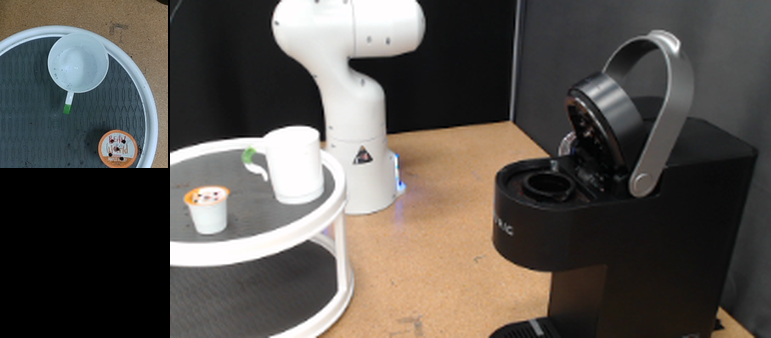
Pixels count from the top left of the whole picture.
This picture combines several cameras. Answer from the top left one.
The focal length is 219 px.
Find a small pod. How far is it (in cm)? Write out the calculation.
Pixel: (118, 146)
Endpoints: (98, 149), (137, 149)
Size in the image = 137 − 98 = 39 px
Physical size ≈ 5.0 cm
Distance = focal length × physical size / size in the image = 219 × 5.0 / 39 = 28.1 cm
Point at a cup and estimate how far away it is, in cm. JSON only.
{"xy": [78, 64], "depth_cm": 32.9}
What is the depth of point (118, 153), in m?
0.29
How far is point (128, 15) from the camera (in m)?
0.53
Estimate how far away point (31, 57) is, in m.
0.34
